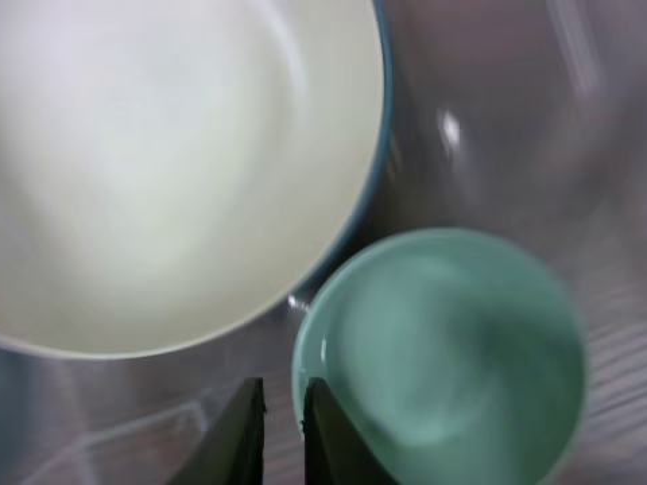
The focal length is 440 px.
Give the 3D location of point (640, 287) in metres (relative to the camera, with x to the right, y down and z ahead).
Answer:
(0.173, 0.025, 0.252)

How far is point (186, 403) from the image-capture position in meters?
0.228

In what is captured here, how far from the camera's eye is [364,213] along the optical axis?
0.773ft

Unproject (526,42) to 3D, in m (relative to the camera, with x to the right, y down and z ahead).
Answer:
(0.108, -0.108, 0.243)

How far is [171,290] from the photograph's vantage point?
187 millimetres

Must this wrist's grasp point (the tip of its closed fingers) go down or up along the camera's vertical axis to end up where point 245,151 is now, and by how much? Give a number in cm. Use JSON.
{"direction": "up", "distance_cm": 7.8}

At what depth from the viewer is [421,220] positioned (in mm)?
238

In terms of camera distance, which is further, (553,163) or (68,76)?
(553,163)

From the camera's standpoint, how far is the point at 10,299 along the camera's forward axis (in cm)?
16.0

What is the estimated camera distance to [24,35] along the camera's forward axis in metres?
0.181

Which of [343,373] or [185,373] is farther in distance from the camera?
[185,373]

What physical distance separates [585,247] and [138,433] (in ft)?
0.860

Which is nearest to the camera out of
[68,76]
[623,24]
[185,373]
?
[68,76]

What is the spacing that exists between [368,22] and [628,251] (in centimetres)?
19.2

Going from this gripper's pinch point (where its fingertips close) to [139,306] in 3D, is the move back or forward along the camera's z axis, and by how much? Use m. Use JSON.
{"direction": "forward", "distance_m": 0.086}

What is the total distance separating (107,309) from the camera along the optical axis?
177mm

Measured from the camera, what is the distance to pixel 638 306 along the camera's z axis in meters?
0.252

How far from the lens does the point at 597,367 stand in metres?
0.251

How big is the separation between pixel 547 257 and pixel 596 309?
1.56 inches

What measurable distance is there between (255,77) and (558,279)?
0.628 ft

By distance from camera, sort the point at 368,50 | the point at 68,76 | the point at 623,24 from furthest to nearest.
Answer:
the point at 623,24, the point at 68,76, the point at 368,50

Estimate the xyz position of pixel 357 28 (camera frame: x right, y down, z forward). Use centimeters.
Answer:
(1.3, -8.3, 17.1)

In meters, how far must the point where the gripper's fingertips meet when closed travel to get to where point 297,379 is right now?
0.094

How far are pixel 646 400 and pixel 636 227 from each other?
9.6cm

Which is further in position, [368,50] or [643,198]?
[643,198]

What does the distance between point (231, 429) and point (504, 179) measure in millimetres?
217

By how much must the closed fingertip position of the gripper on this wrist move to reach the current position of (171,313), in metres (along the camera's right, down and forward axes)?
(-0.054, -0.005, 0.081)
